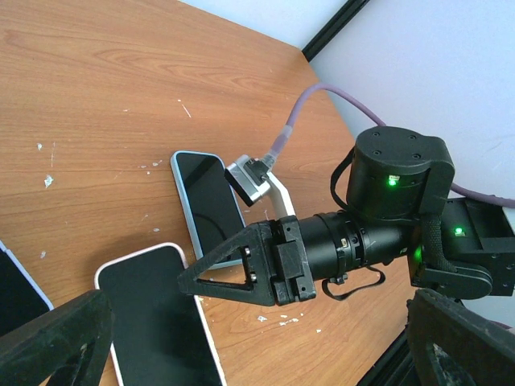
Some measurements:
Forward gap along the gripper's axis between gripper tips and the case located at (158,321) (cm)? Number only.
13.2
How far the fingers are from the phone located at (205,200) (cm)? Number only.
28.9
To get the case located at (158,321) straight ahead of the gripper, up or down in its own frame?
down
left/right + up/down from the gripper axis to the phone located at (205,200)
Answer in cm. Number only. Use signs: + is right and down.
-6.3, 9.3
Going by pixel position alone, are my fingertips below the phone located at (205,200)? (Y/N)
Y.
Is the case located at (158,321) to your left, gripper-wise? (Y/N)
Y.
